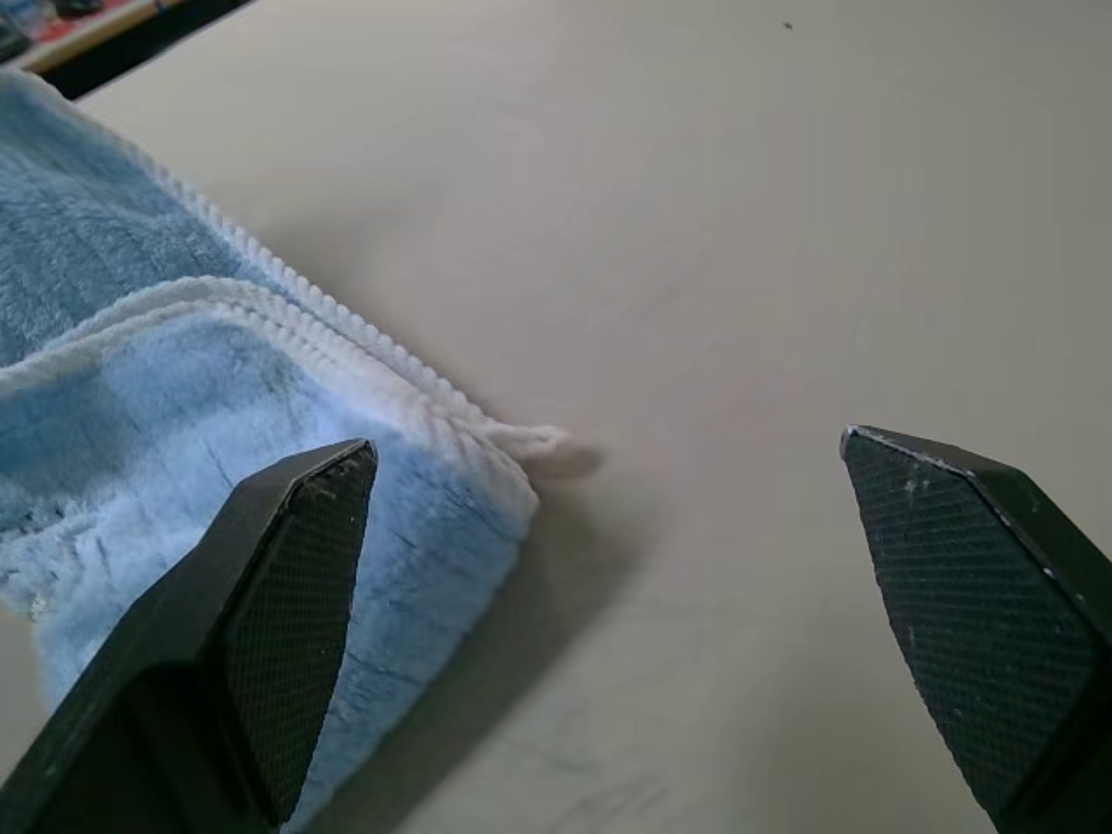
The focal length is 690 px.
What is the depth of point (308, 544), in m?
0.07
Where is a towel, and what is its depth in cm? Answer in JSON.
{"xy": [171, 360], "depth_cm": 15.9}
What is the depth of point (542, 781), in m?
0.13
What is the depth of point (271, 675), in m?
0.07
